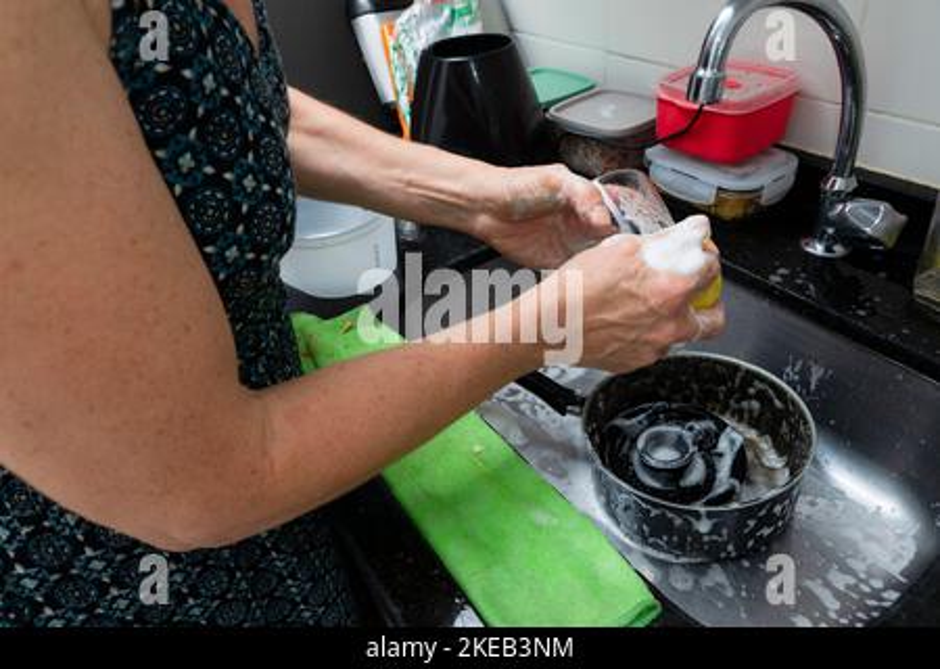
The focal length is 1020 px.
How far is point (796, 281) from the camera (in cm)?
93.1
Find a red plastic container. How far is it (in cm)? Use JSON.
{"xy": [732, 116], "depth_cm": 94.2}
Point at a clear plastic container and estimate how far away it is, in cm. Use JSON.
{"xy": [725, 180], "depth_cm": 98.9}
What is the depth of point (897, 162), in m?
0.928
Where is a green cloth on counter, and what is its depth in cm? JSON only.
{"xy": [494, 515], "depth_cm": 73.7}
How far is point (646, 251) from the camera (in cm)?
72.8
